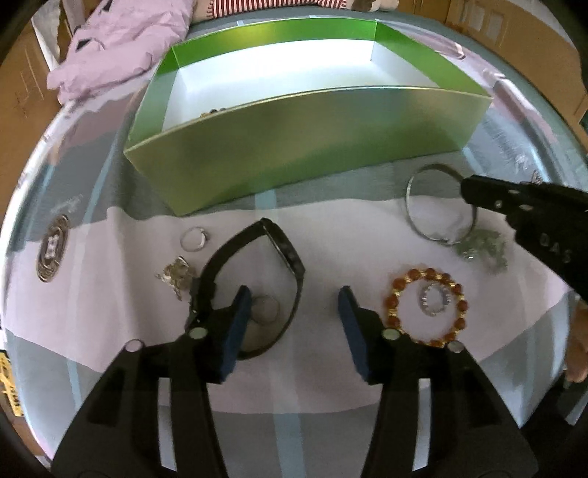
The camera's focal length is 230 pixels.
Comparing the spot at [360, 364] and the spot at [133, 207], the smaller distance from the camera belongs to the spot at [360, 364].
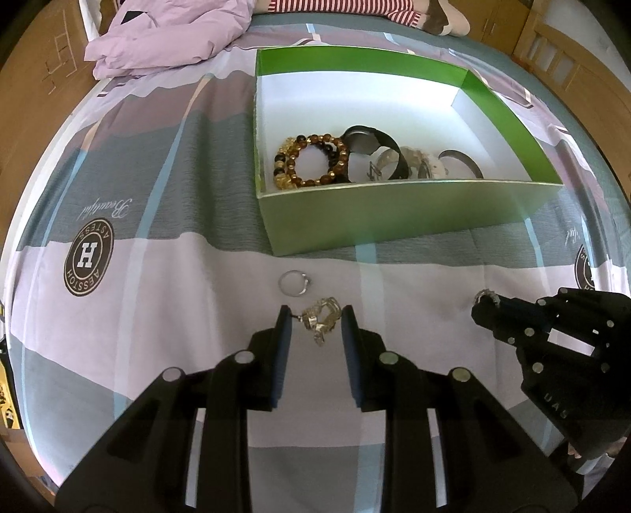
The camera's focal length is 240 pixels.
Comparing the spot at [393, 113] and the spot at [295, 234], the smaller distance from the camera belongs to the spot at [295, 234].
